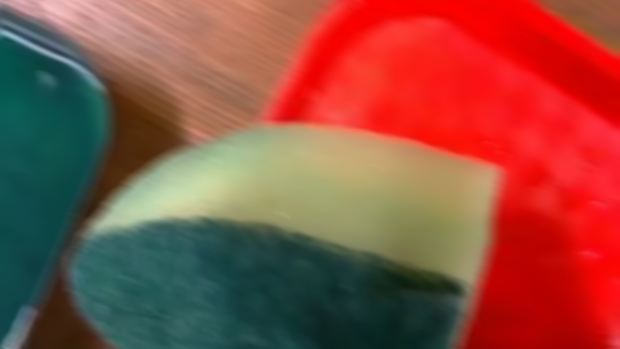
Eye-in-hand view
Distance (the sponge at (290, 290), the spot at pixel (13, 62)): 16 cm
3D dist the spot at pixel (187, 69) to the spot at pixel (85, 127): 4 cm
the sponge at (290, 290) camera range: 7 cm
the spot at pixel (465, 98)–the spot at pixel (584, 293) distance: 9 cm
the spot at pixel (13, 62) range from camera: 19 cm
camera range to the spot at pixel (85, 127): 20 cm
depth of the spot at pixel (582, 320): 23 cm
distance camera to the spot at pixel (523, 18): 20 cm
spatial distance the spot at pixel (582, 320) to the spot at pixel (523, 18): 12 cm
